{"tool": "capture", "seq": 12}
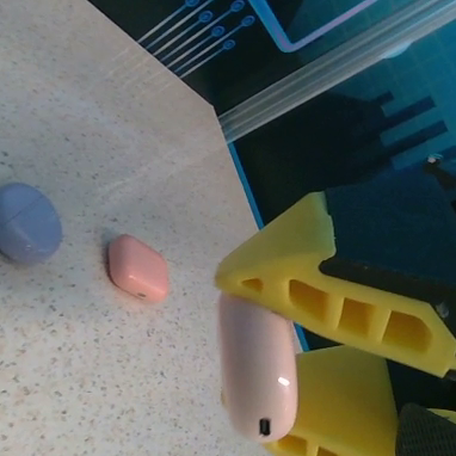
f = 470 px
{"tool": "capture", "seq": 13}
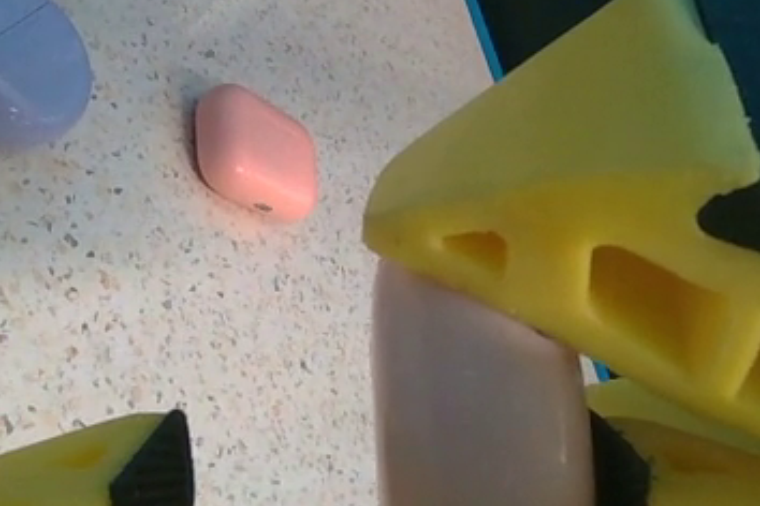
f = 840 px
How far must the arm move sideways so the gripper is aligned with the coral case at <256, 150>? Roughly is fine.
left by 46 millimeters
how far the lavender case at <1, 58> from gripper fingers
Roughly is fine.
roughly 166 millimeters
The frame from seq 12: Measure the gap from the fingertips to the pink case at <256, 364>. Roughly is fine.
roughly 38 millimeters
